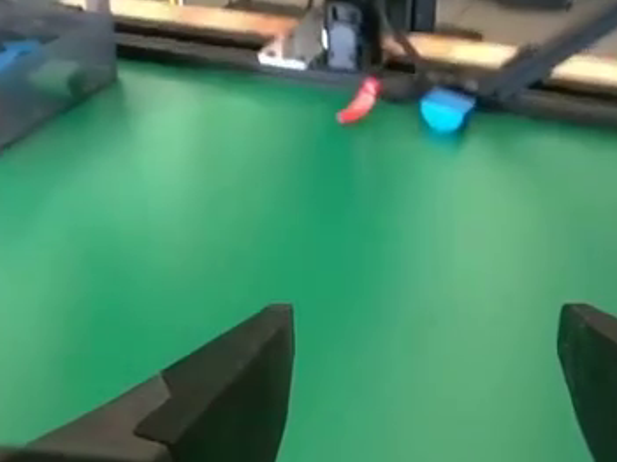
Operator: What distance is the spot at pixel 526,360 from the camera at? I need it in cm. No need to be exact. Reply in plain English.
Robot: Seen from the camera, the spot at pixel 526,360 lies at a depth of 28 centimeters.
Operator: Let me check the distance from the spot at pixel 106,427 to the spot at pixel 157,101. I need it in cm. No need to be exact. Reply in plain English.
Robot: Between the spot at pixel 106,427 and the spot at pixel 157,101, the distance is 49 centimeters.
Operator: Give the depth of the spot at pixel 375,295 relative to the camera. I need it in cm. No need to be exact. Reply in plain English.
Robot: The spot at pixel 375,295 is at a depth of 32 centimeters.
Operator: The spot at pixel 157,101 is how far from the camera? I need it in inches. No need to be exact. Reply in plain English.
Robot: The z-distance from the camera to the spot at pixel 157,101 is 20 inches.
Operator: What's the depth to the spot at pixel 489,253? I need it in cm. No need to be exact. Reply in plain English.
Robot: Relative to the camera, the spot at pixel 489,253 sits at a depth of 34 centimeters.
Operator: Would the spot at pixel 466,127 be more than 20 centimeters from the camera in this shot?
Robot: yes
